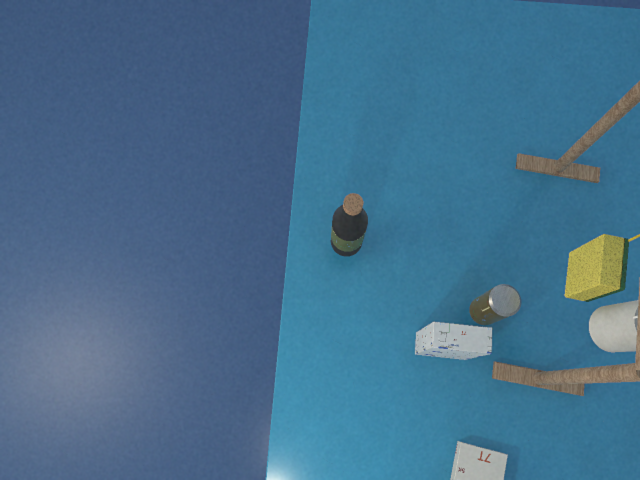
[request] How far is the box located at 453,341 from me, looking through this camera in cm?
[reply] The camera is 88.7 cm from the box located at 453,341.
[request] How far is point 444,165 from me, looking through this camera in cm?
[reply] The camera is 114.0 cm from point 444,165.
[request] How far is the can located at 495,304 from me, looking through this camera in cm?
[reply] The camera is 93.5 cm from the can located at 495,304.
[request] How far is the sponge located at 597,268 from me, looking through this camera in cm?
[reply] The camera is 79.1 cm from the sponge located at 597,268.
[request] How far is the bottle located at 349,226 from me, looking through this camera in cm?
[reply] The camera is 93.4 cm from the bottle located at 349,226.
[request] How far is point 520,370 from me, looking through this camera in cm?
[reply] The camera is 102.8 cm from point 520,370.
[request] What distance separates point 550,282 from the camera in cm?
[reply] Point 550,282 sits about 108.1 cm away.
